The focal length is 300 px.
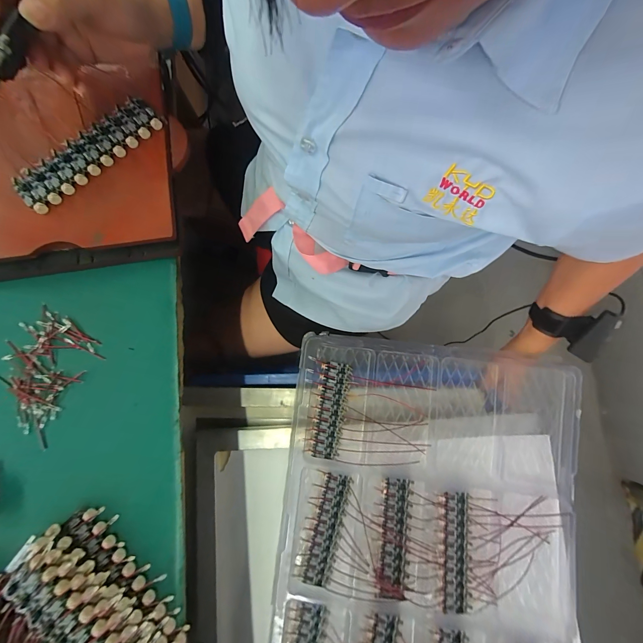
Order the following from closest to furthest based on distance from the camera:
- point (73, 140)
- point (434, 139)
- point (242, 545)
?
point (434, 139)
point (73, 140)
point (242, 545)

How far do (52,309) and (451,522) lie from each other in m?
0.571

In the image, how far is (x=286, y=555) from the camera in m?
0.429

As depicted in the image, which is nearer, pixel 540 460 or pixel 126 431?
pixel 126 431

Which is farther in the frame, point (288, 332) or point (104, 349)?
point (288, 332)

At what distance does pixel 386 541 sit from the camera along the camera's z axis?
17.46 inches

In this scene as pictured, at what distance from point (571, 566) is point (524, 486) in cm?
11.6

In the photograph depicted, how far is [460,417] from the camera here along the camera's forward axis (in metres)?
0.457

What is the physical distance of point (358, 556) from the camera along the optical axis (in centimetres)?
44.0

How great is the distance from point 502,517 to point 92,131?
0.691 m

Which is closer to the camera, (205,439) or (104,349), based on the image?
(104,349)

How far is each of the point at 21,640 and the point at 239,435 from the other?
260 millimetres

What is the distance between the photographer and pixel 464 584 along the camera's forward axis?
1.417ft

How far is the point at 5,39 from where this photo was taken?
0.657 ft

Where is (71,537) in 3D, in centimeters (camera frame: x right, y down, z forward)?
(-24.0, 20.6, 29.3)

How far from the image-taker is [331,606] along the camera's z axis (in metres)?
0.437

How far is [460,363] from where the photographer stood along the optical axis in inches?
18.11

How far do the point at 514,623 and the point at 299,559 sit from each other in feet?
1.000

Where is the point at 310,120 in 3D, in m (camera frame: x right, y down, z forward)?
(-0.008, -0.150, 0.215)

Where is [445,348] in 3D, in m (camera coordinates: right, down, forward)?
(0.189, 0.039, 0.459)

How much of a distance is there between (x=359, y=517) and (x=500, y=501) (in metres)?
0.200

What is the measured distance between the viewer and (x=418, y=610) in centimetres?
43.1

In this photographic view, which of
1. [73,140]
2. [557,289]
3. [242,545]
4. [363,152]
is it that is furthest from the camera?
[242,545]
